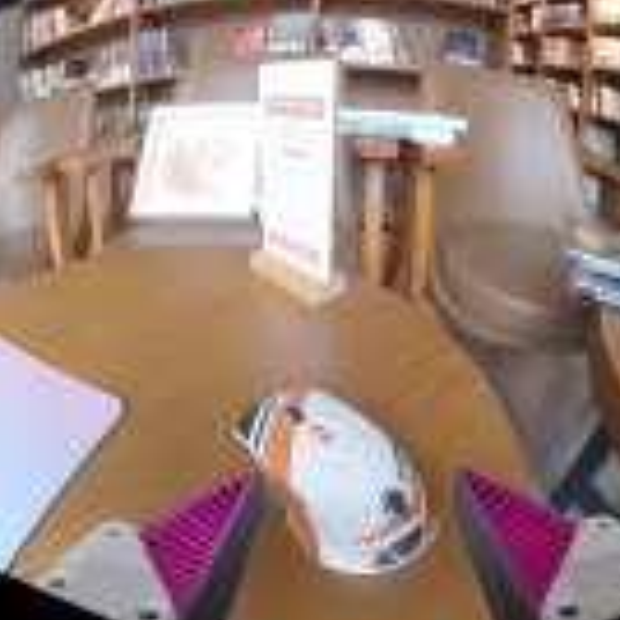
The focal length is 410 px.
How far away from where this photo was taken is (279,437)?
0.661ft

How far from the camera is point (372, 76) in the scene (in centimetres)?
172.9

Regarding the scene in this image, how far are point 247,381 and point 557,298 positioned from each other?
522 mm

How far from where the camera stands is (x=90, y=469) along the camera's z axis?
8.23 inches

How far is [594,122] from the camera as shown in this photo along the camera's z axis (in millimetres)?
2118

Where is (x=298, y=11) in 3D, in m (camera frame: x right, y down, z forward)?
(-0.111, -1.466, 1.587)

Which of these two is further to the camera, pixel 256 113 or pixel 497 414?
pixel 256 113

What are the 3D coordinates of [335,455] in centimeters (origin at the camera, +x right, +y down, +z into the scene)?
(1.1, 6.8, 18.2)

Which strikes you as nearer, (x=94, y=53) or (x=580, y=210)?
(x=580, y=210)

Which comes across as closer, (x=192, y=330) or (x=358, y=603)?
(x=358, y=603)

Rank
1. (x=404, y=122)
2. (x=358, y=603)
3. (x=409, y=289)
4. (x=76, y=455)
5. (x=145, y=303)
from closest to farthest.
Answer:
(x=358, y=603) < (x=76, y=455) < (x=145, y=303) < (x=404, y=122) < (x=409, y=289)

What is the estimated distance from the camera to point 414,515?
0.528 ft

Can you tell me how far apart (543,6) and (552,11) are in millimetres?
207

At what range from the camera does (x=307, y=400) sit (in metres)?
0.225

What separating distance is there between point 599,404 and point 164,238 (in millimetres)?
767

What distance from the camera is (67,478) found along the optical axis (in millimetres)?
199

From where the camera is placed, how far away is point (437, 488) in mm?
201

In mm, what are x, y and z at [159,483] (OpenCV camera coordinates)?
(-89, 97, 206)

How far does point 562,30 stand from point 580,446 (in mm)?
3091

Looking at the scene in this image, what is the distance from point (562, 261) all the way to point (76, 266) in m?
0.833

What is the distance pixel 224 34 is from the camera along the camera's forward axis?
1664 millimetres

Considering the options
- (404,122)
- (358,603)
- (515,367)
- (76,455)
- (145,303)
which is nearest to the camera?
(358,603)

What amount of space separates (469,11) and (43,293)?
203.3cm
